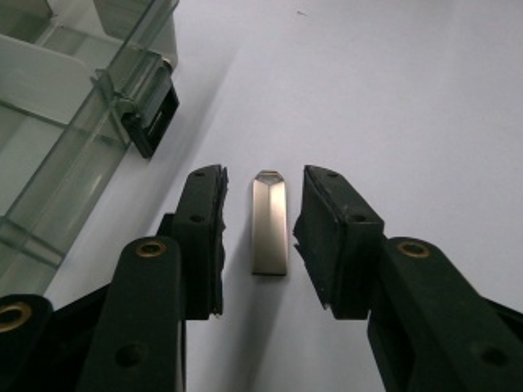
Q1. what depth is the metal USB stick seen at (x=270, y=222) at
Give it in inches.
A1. 5.1 inches from the camera.

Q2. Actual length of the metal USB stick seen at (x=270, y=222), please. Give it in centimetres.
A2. I make the metal USB stick seen at (x=270, y=222) about 3.9 centimetres.

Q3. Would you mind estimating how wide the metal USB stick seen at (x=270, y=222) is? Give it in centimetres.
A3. 1.3 centimetres, roughly.

